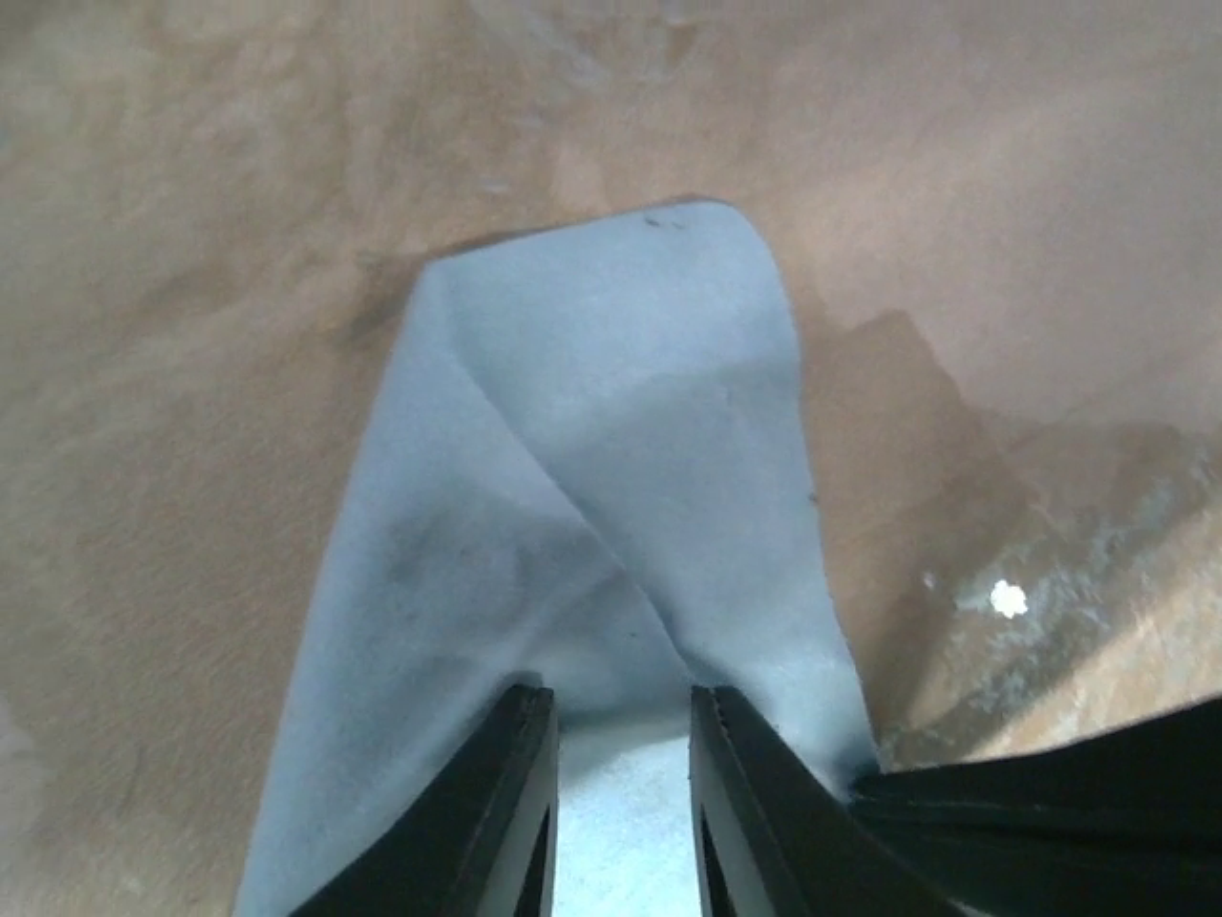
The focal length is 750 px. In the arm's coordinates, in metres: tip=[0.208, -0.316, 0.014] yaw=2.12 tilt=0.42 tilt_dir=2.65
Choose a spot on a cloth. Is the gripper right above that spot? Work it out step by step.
Cloth: pixel (579, 507)
Going straight down, the gripper lands at: (612, 708)
Error right in the picture ≈ -0.004 m
Error up in the picture ≈ 0.028 m
Picture right, in the arm's axes = (cos(yaw), sin(yaw)) = (cos(2.12), sin(2.12)) = (-0.522, 0.853)
Picture up, in the arm's axes = (-sin(yaw), cos(yaw)) = (-0.853, -0.522)
Move = error right × picture right + error up × picture up = -0.004 × (-0.522, 0.853) + 0.028 × (-0.853, -0.522) = (-0.022, -0.018) m
Goal = tip + move = (0.208, -0.316) + (-0.022, -0.018) = (0.186, -0.334) m
Length of the move = √((-0.022)² + (-0.018)²) = 0.028 m
Lined up (within 0.02 m)? 0.028 ≥ 0.02, so no
